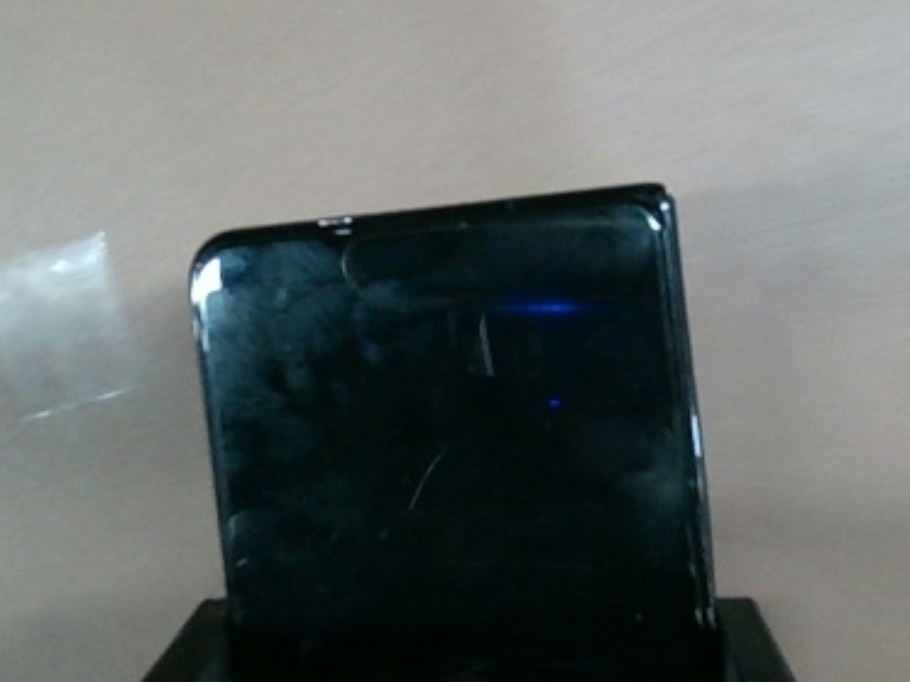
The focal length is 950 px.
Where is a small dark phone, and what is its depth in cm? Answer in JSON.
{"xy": [451, 389], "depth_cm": 13.3}
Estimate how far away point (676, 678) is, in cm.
13.5
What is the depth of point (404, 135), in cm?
17.3
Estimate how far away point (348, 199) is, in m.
0.173
